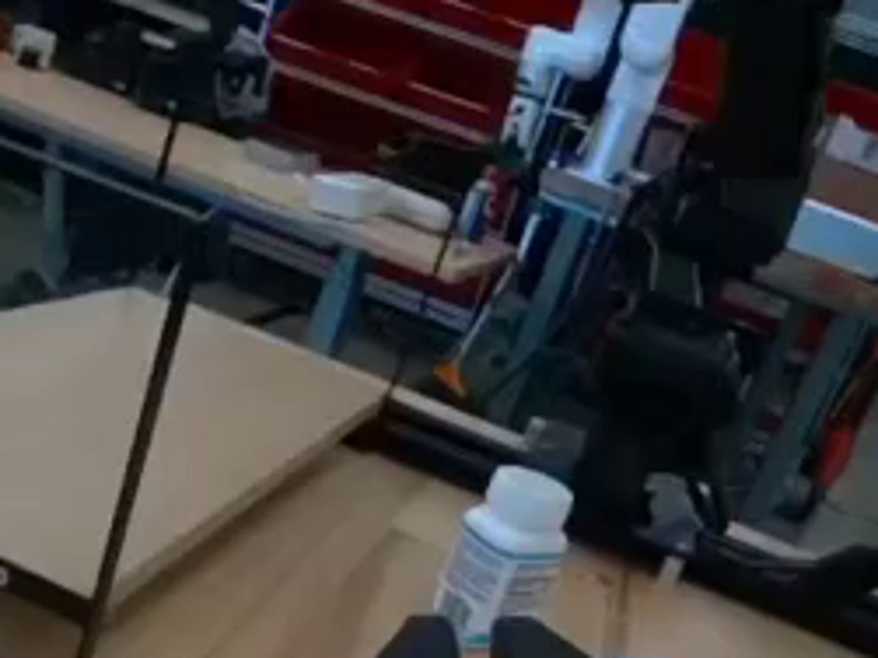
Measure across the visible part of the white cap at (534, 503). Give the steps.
True span ≈ 4.1 cm
Edges: (489, 481), (564, 518)
Apparent span = √((564 - 489)² + (518 - 481)²) = 84 px
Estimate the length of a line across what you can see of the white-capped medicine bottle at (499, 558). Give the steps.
True span ≈ 5.1 cm
Edges: (458, 543), (553, 578)
Apparent span = √((553 - 458)² + (578 - 543)²) = 101 px
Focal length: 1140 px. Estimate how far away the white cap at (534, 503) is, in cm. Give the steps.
Distance = focal length × true span / apparent span = 1140 × 4.1 / 84 = 55.6 cm
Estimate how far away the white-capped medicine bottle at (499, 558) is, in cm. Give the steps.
Distance = focal length × true span / apparent span = 1140 × 5.1 / 101 = 57.6 cm
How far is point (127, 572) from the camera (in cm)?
41.5
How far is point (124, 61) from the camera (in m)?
3.018
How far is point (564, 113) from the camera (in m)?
2.472
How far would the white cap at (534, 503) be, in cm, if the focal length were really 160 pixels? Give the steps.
Distance = focal length × true span / apparent span = 160 × 4.1 / 84 = 7.8 cm
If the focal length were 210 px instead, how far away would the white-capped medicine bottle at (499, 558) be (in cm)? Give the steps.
Distance = focal length × true span / apparent span = 210 × 5.1 / 101 = 10.6 cm
